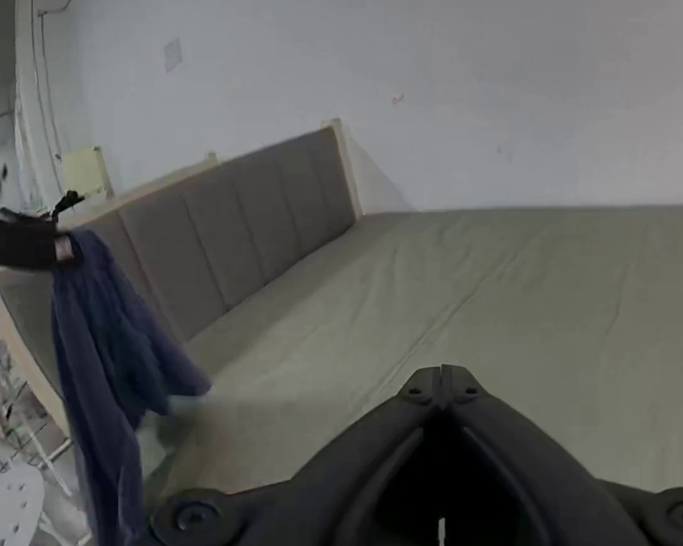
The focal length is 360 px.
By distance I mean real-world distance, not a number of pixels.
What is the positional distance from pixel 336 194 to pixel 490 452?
1226 mm

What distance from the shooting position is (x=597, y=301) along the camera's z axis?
0.515 metres

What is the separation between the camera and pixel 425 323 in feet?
2.134

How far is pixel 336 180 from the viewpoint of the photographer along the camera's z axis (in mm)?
1250

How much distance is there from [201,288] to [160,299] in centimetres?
11.6

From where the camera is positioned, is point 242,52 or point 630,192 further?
point 242,52

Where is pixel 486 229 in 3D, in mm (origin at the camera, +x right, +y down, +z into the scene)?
(397, -117, 925)

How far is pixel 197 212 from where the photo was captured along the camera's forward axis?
2.846ft

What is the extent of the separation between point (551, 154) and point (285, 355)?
2.873 feet

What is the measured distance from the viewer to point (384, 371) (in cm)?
57.4

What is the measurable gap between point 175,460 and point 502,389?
523 mm

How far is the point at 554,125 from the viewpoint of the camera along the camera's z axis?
80.9 centimetres

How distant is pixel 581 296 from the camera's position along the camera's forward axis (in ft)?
1.784

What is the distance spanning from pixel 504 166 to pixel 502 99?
0.687 ft

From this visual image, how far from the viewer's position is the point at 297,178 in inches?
43.69

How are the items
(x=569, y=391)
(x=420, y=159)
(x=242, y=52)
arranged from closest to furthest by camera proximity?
1. (x=569, y=391)
2. (x=420, y=159)
3. (x=242, y=52)

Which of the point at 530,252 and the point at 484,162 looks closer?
the point at 530,252

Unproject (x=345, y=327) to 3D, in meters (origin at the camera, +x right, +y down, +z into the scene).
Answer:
(0.006, 0.110, 0.721)

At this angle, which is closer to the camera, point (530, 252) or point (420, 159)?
point (530, 252)

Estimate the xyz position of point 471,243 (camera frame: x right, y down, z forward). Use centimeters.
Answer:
(33.0, -7.2, 87.2)

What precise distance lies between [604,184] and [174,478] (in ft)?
3.938

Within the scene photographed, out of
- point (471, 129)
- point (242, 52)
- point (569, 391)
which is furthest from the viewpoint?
point (242, 52)

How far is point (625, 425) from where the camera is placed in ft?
1.022
